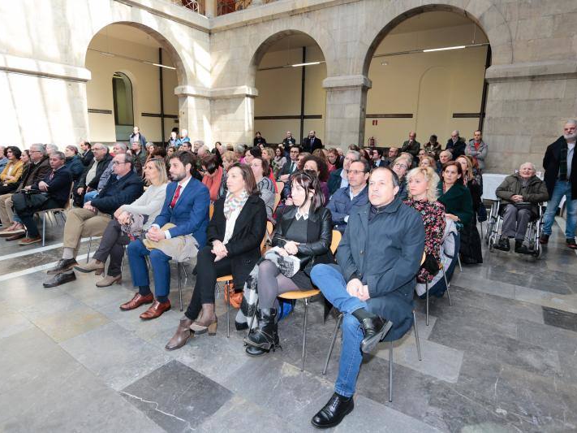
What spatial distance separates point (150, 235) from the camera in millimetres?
2809

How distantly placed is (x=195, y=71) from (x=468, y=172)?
385 inches

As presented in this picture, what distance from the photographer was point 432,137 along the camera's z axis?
9.88 meters

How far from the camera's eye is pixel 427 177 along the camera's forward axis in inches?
113

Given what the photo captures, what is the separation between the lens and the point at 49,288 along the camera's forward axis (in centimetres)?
331

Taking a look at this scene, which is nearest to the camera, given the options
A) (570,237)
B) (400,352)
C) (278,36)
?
(400,352)

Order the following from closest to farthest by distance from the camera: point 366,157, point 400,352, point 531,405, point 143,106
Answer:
point 531,405 → point 400,352 → point 366,157 → point 143,106

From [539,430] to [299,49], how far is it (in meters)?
16.4

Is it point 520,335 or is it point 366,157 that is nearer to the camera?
point 520,335

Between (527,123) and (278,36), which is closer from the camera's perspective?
(527,123)

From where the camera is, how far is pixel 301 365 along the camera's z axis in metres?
2.27

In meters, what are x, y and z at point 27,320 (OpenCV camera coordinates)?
(-2.05, 0.81, 2.74)

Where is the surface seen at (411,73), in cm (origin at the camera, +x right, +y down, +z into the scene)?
(464, -542, 1352)

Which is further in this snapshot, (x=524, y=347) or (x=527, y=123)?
(x=527, y=123)

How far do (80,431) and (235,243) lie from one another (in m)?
1.39

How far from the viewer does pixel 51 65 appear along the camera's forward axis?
8248mm

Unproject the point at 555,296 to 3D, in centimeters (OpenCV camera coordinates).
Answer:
(251, 75, 339)

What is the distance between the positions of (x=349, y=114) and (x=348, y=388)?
8543 millimetres

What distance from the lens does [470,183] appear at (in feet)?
14.8

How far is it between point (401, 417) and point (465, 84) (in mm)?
13431

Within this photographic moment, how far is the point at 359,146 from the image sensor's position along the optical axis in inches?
372

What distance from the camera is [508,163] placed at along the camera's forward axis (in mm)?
7741

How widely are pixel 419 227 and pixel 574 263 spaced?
358cm
